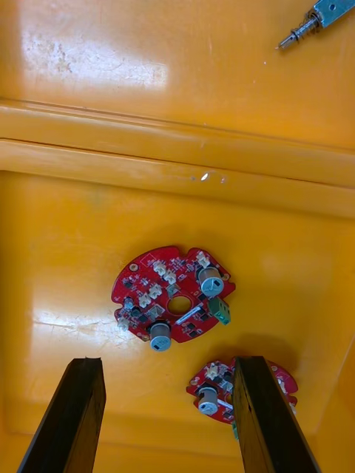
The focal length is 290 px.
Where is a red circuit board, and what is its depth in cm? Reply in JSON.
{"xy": [140, 278], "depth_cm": 21.3}
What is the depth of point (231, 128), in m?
0.194
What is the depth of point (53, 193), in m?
0.209
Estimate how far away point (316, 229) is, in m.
0.214
